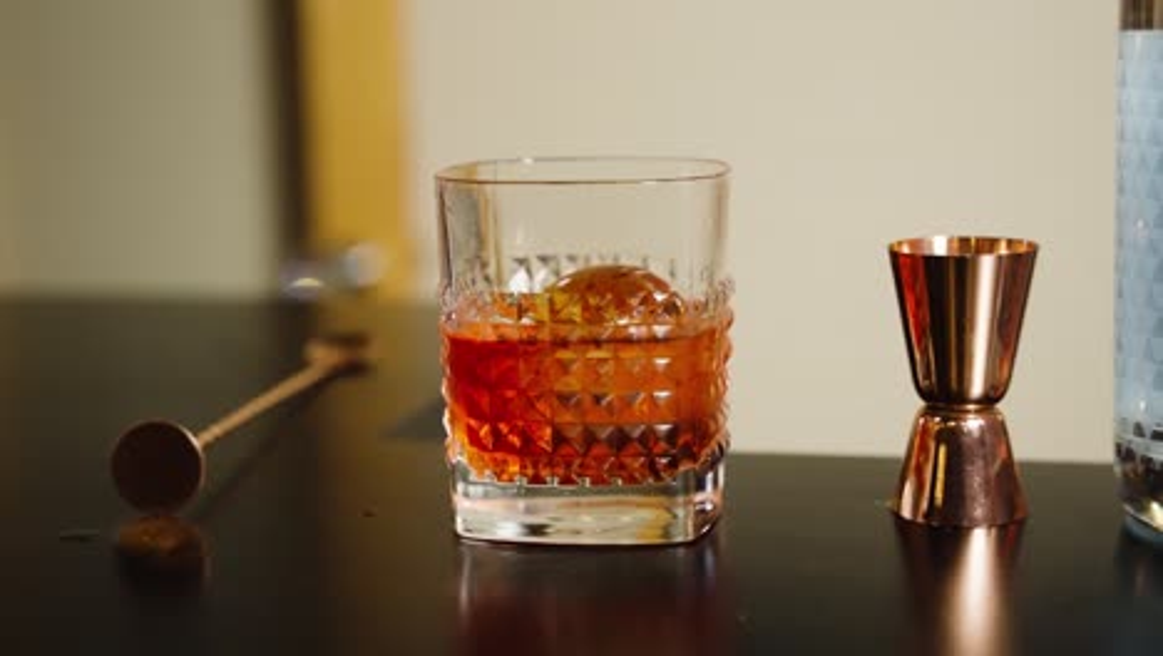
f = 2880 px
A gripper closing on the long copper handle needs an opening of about 6 mm.
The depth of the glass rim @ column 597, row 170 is 827 mm.
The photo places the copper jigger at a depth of 798 mm.
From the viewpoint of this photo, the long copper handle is 971 mm away.
